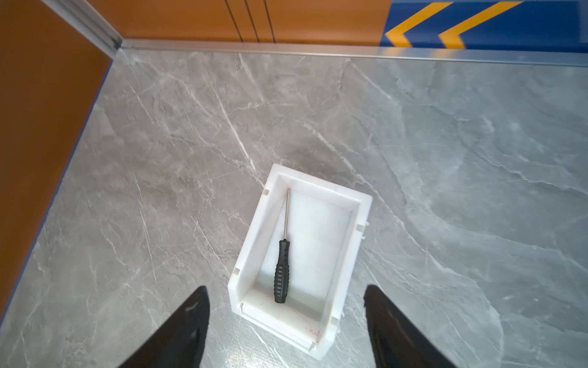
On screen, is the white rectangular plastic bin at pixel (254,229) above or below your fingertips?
Above

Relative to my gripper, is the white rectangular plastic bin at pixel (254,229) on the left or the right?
Left

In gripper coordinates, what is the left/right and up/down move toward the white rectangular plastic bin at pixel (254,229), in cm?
3.7 centimetres left, then 7.0 centimetres down

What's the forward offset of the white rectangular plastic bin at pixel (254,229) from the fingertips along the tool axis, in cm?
12.8 centimetres

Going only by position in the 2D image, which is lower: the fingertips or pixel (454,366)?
Pixel (454,366)

